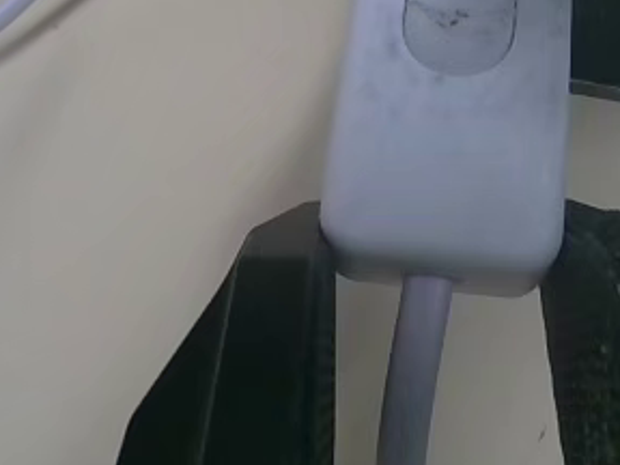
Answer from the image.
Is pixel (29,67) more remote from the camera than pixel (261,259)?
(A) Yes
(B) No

A

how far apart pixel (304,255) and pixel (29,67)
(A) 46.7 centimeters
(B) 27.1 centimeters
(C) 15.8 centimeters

C

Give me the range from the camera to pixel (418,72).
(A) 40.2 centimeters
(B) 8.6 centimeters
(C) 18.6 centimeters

B

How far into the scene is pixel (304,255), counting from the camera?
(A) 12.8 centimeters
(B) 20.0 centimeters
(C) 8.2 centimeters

C

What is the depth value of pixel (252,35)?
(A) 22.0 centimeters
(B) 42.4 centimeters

A

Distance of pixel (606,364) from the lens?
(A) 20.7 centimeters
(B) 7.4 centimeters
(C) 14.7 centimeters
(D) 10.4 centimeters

B

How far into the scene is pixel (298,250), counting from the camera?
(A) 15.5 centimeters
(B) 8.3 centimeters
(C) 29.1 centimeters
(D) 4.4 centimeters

B

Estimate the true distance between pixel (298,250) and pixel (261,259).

0.4 centimeters

